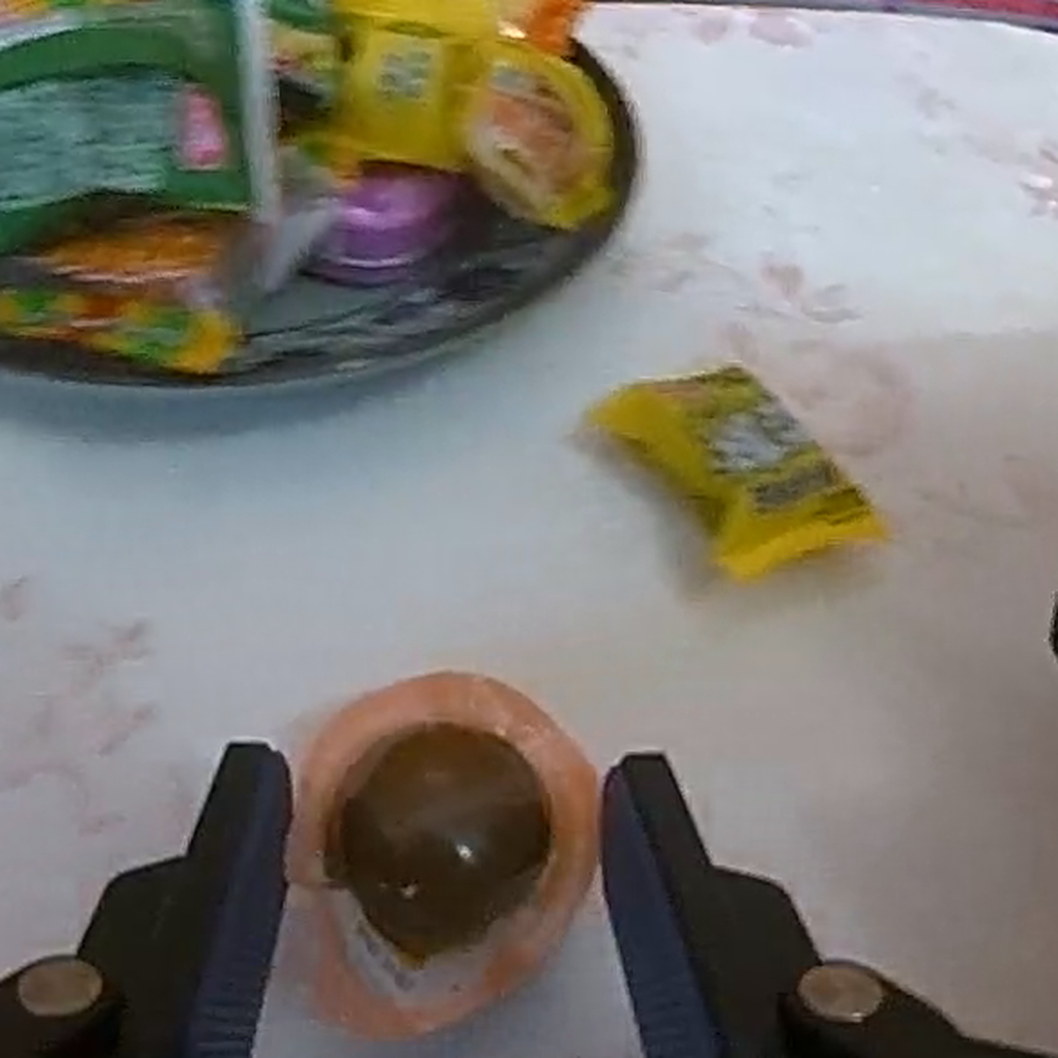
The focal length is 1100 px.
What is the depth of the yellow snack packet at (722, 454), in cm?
17.5
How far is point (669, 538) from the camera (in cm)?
17.3
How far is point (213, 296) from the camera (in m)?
0.159
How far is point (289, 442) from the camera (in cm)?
17.8
